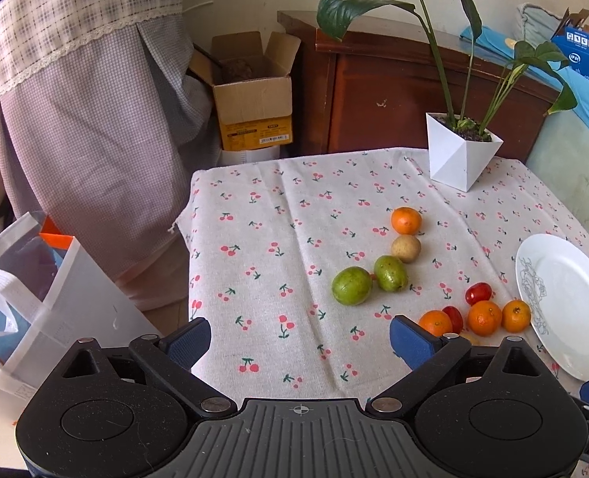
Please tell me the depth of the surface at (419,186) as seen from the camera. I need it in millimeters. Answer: 357 mm
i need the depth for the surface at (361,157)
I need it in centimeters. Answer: 38.7 cm
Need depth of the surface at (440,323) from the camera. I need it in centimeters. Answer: 19.4 cm
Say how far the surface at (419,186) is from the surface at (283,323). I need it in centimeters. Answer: 26.0 cm
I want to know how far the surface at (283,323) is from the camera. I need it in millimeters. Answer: 218 mm
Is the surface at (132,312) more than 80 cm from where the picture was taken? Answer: no
